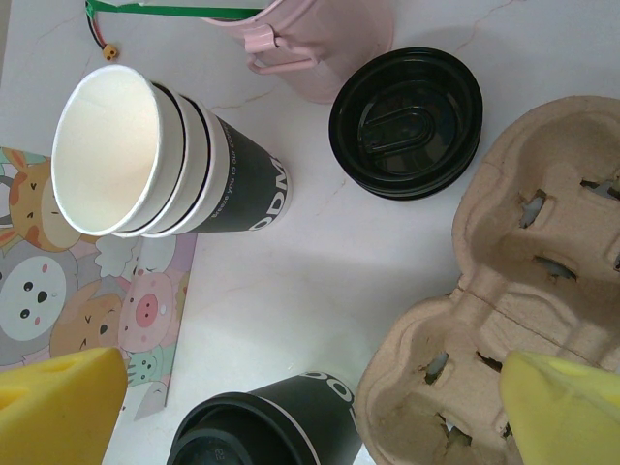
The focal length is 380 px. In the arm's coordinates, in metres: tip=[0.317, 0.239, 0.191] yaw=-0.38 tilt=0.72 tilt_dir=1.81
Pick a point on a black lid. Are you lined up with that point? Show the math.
Black lid: pixel (405, 121)
Spot straight below the gripper: (414, 317)
Offset right in the image ≈ -0.009 m
Offset up in the image ≈ 0.118 m
Image right, in the arm's axes = (cos(yaw), sin(yaw)) = (cos(-0.38), sin(-0.38)) = (0.929, -0.371)
Image up, in the arm's axes = (-sin(yaw), cos(yaw)) = (0.371, 0.929)
Move = offset right × image right + offset up × image up = -0.009 × (0.929, -0.371) + 0.118 × (0.371, 0.929) = (0.035, 0.113) m
New position = tip + move = (0.317, 0.239) + (0.035, 0.113) = (0.352, 0.352) m
Distance to move = √(0.035² + 0.113²) = 0.118 m
Lined up (within 0.02 m)? 0.118 ≥ 0.02, so no
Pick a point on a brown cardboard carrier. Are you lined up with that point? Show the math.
Brown cardboard carrier: pixel (537, 290)
Spot straight below the gripper: (414, 317)
Offset right in the image ≈ 0.056 m
Offset up in the image ≈ 0.015 m
Image right, in the arm's axes = (cos(yaw), sin(yaw)) = (cos(-0.38), sin(-0.38)) = (0.929, -0.371)
Image up, in the arm's axes = (-sin(yaw), cos(yaw)) = (0.371, 0.929)
Move = offset right × image right + offset up × image up = 0.056 × (0.929, -0.371) + 0.015 × (0.371, 0.929) = (0.058, -0.007) m
New position = tip + move = (0.317, 0.239) + (0.058, -0.007) = (0.375, 0.232) m
Distance to move = √(0.058² + (-0.007)²) = 0.058 m
Lined up (within 0.02 m)? 0.058 ≥ 0.02, so no
